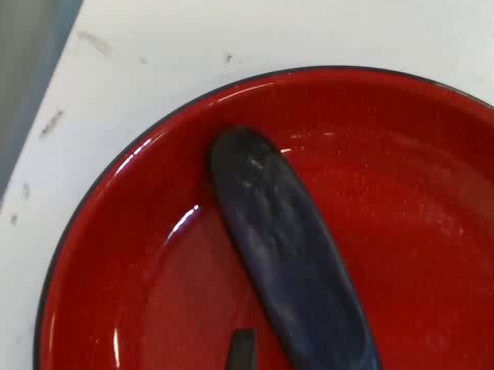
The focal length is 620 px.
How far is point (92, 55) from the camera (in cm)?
34.8
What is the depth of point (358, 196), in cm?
30.8
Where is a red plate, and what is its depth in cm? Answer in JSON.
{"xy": [464, 197], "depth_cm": 30.1}
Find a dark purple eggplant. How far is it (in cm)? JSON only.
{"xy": [298, 278], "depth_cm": 25.9}
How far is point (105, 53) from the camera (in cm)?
34.8
